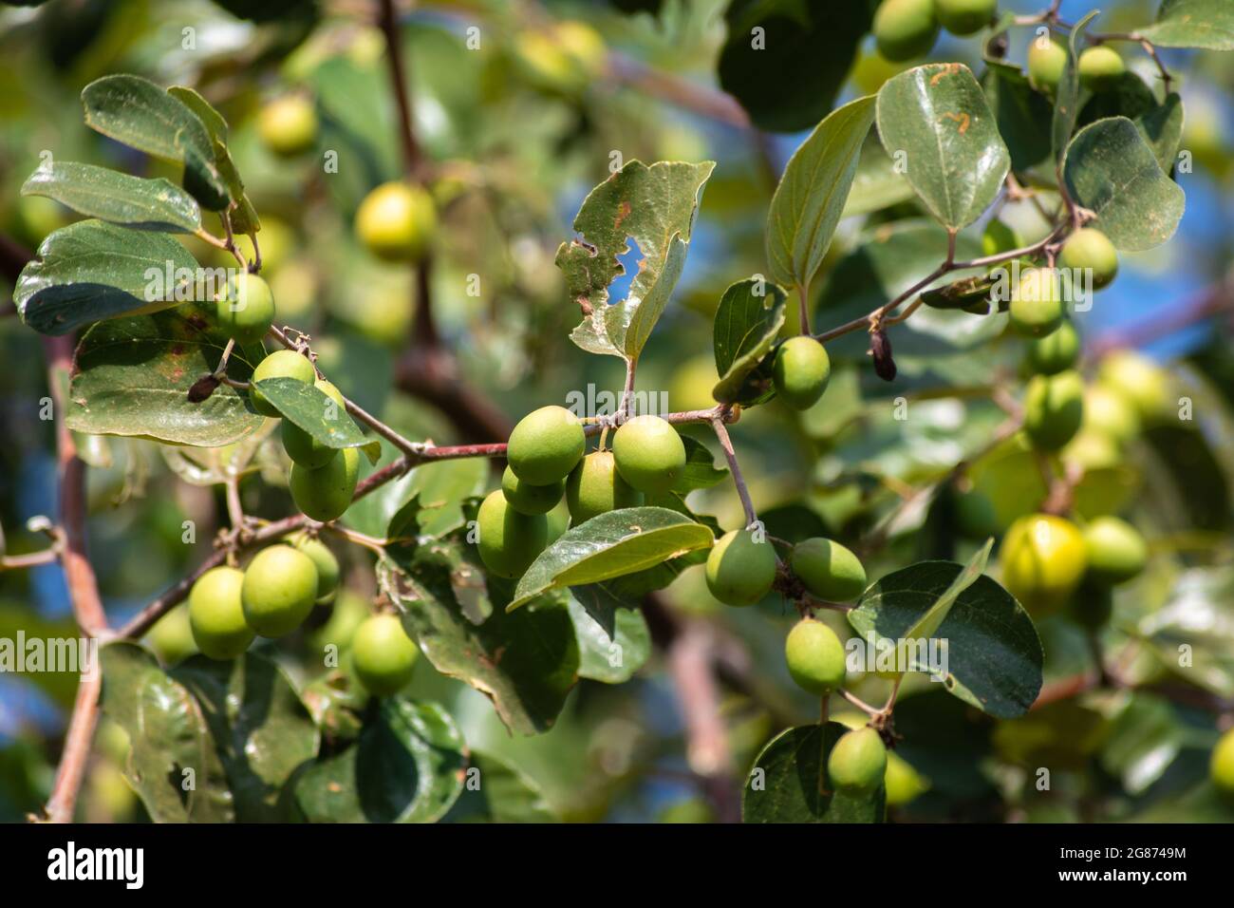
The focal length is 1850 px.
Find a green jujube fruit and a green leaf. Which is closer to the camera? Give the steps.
Green jujube fruit: pixel (278, 591), depth ≈ 41.2 cm
Green leaf: pixel (612, 550), depth ≈ 36.6 cm
Compare the depths: 36.6 < 41.2
Answer: green leaf
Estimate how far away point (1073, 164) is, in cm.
41.4
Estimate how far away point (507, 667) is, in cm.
43.3
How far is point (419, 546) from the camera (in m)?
0.44
